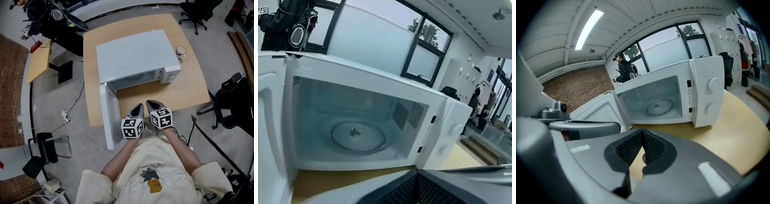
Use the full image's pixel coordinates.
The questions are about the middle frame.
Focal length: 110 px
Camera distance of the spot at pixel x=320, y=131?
33.3cm

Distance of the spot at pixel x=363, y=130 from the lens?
40.6cm

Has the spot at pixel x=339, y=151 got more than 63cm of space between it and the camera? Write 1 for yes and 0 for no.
0

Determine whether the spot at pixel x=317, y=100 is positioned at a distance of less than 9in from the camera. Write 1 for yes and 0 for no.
0

